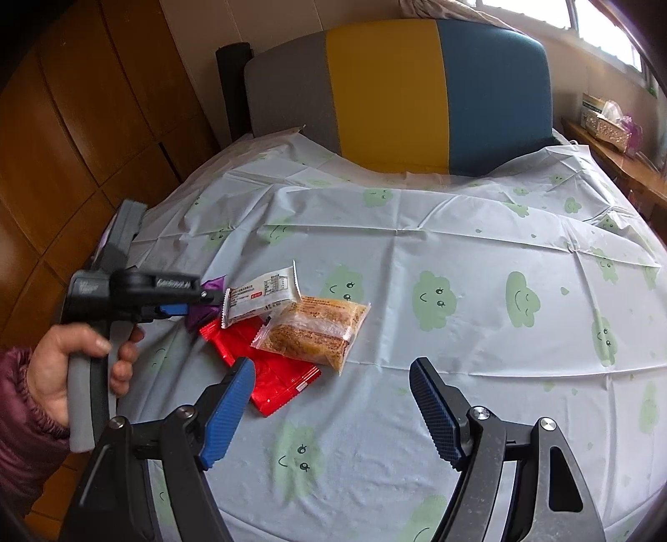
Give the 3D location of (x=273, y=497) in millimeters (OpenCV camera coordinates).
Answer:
(-45, 161, 149)

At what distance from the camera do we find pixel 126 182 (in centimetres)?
78.6

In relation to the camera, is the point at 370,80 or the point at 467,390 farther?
the point at 370,80

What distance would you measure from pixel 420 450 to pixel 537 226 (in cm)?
31.5

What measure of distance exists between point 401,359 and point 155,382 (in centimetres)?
27.4

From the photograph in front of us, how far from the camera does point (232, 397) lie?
0.086 meters

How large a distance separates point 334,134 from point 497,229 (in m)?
0.712

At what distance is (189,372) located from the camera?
234 mm

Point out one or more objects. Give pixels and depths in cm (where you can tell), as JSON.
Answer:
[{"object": "clear-wrapped cake", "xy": [312, 329]}, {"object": "purple packet", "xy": [208, 310], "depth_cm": 25.4}, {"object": "red packet", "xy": [271, 379], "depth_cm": 20.5}, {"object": "tissue box", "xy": [605, 121]}, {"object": "white packet", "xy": [262, 298], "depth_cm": 23.1}]

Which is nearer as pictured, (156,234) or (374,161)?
(156,234)

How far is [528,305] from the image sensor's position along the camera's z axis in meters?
0.202

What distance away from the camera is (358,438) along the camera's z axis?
0.565 ft

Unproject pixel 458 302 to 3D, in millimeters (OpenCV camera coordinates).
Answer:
(123, 10, 226)

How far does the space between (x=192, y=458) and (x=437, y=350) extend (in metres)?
0.199

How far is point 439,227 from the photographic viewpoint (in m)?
0.287

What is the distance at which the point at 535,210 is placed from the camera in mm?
275

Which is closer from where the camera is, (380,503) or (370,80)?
(380,503)

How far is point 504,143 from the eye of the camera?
558 mm
